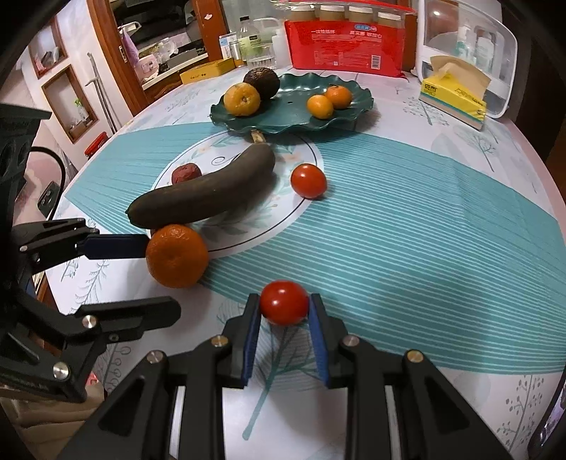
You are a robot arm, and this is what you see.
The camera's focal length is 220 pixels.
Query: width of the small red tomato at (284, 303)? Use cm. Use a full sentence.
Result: The real width of the small red tomato at (284, 303) is roughly 2.7 centimeters.
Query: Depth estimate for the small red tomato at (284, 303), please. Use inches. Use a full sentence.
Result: From the lens, the small red tomato at (284, 303) is about 4.3 inches away.
